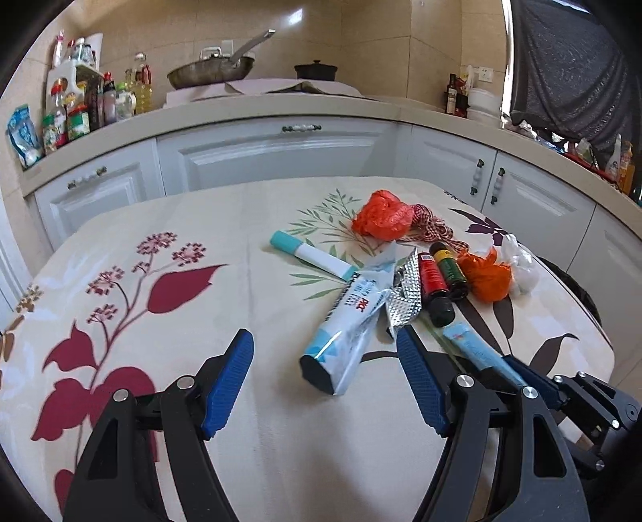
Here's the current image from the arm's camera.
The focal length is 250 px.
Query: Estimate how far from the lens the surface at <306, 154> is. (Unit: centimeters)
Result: Roughly 67.3 centimeters from the viewpoint.
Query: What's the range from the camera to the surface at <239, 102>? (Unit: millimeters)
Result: 473 millimeters.
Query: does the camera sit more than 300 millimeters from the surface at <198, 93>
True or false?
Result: True
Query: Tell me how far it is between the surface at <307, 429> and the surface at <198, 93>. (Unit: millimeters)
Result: It comes to 808 millimeters.
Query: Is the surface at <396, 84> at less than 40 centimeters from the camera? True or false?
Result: False
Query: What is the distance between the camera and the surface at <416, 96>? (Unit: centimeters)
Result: It's about 81.7 centimeters away.
